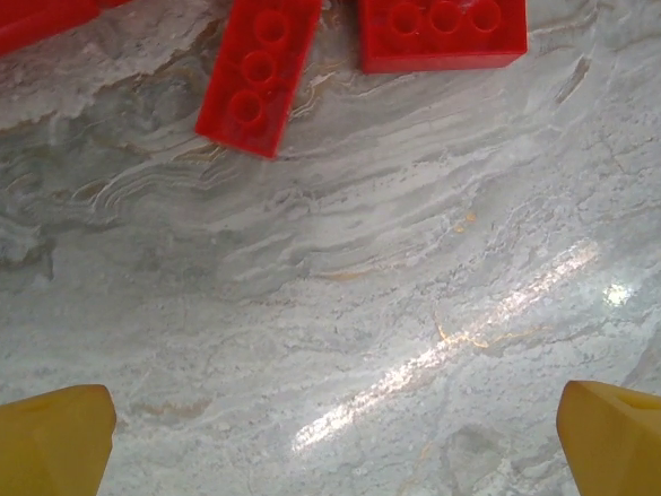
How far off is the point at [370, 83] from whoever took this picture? Roughly 19.4 cm.
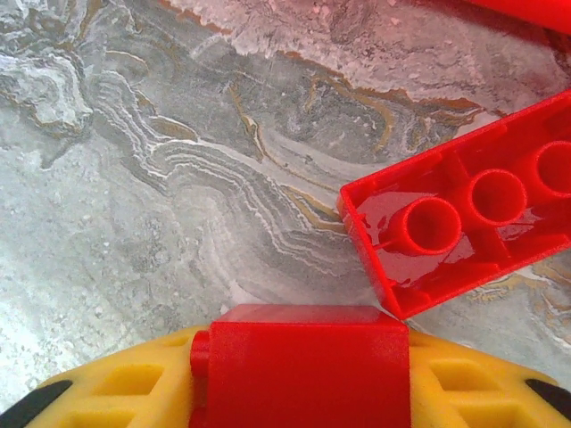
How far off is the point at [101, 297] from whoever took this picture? Roughly 10.3 cm.
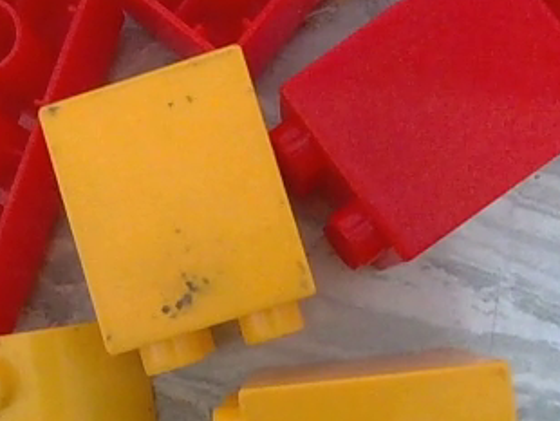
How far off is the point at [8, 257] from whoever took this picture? Roughly 11.4 cm.
